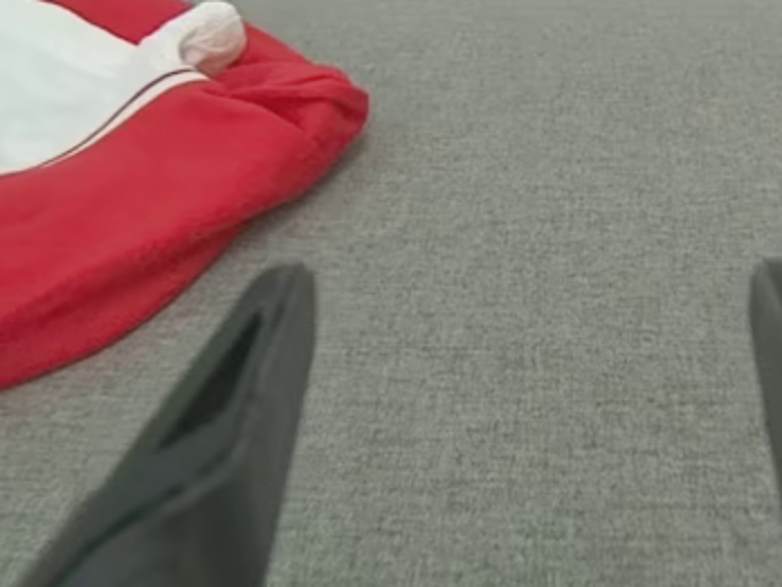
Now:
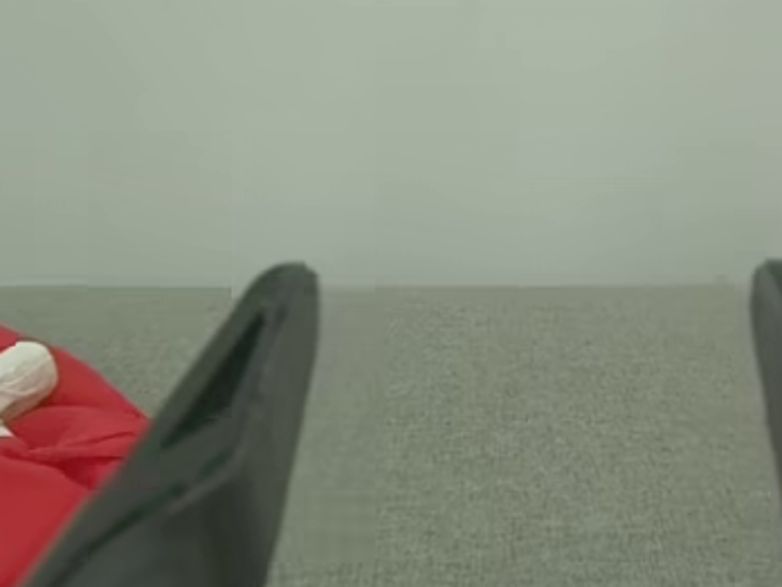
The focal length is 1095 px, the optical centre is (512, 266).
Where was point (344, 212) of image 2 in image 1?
out of view
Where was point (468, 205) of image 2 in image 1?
out of view
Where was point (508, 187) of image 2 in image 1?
out of view
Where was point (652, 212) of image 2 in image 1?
out of view
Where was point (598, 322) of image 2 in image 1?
out of view
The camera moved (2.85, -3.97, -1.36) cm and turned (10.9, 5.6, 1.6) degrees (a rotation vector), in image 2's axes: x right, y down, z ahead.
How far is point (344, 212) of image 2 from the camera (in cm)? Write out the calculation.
Match in image 1: out of view, so can't triangulate
Depth by eye ≈ 61.2 cm
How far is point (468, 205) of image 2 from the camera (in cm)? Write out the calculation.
Match in image 1: out of view, so can't triangulate
Depth by eye ≈ 61.4 cm
